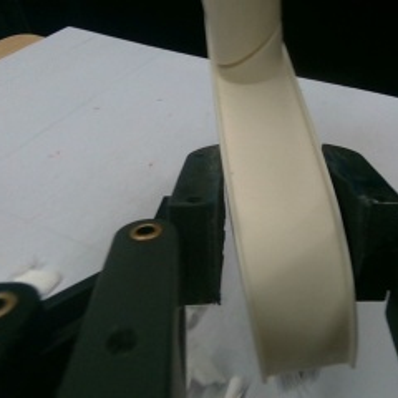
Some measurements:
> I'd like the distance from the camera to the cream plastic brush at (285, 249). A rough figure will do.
The distance from the camera to the cream plastic brush at (285, 249) is 0.08 m.
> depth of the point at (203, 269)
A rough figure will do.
The point at (203, 269) appears at a camera distance of 0.08 m.
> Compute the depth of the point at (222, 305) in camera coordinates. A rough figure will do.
The distance between the lens and the point at (222, 305) is 0.20 m.
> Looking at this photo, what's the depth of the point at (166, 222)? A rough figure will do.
The camera's distance to the point at (166, 222) comes out to 0.08 m.
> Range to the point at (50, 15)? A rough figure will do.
The point at (50, 15) appears at a camera distance of 1.25 m.
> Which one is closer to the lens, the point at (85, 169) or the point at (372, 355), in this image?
Out of the point at (85, 169) and the point at (372, 355), closest to the camera is the point at (372, 355).
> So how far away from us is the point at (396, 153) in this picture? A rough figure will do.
The depth of the point at (396, 153) is 0.29 m.
